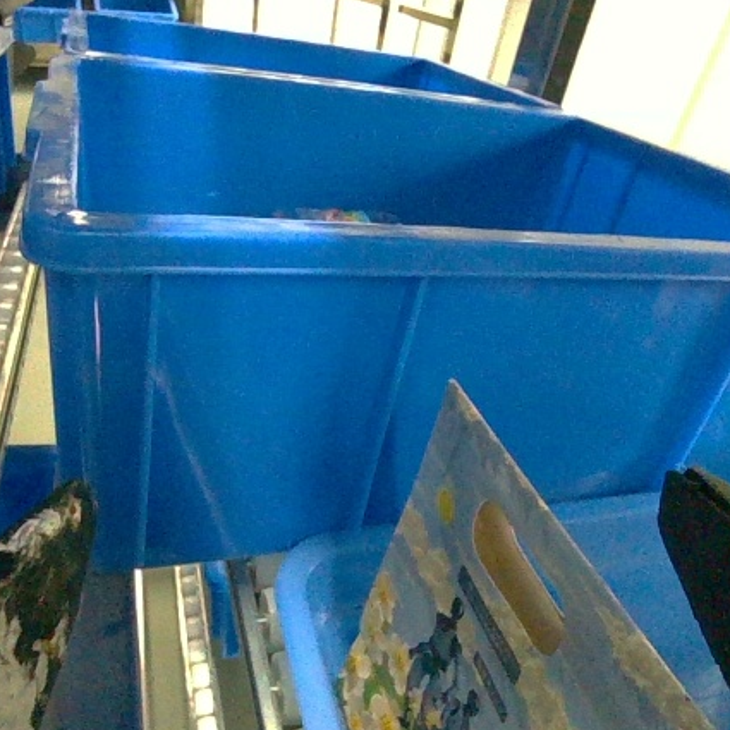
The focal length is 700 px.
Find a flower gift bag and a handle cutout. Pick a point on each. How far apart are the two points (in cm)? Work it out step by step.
Flower gift bag: pixel (493, 636), depth ≈ 18.9 cm
Handle cutout: pixel (498, 547), depth ≈ 18.8 cm
Offset in the image plane ≈ 2.5 cm
Depth offset = 18.9 - 18.8 = 0.1 cm
Total distance = sqrt(offset in the image plane^2 + depth offset^2) = sqrt(2.5^2 + 0.1^2) = 2.5 cm
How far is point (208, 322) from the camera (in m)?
0.248
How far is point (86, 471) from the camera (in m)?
0.270
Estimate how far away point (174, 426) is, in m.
0.269
